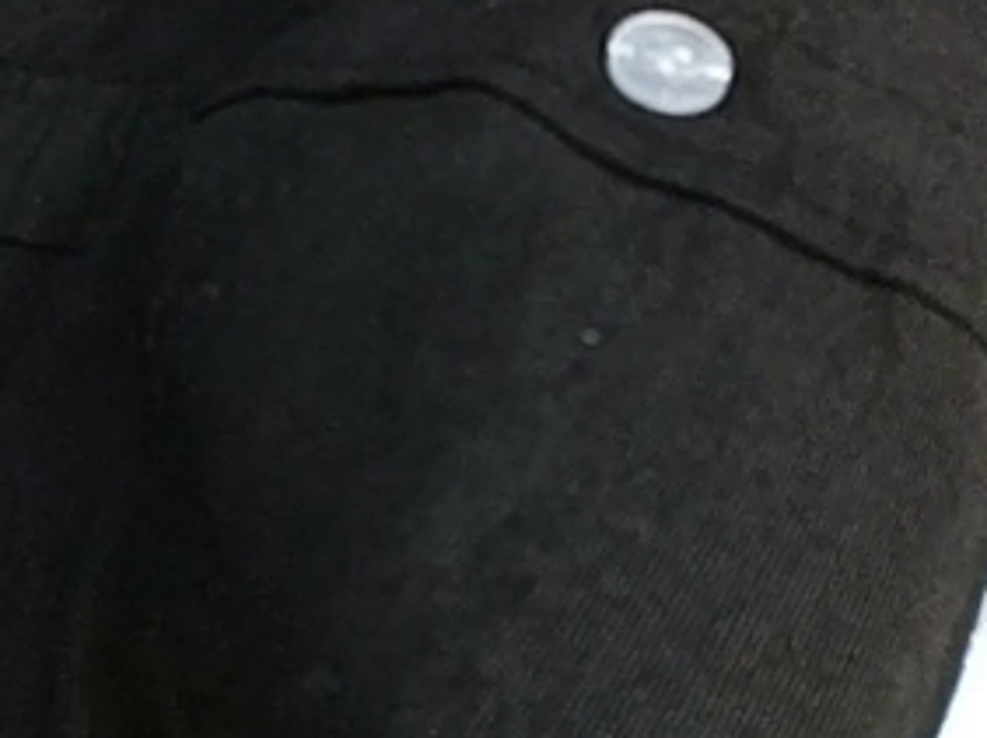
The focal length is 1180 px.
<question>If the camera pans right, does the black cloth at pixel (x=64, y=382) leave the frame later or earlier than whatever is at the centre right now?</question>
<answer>earlier</answer>
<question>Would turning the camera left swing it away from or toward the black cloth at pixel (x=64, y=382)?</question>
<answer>toward</answer>
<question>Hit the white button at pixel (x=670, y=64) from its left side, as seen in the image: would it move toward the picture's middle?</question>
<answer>no</answer>
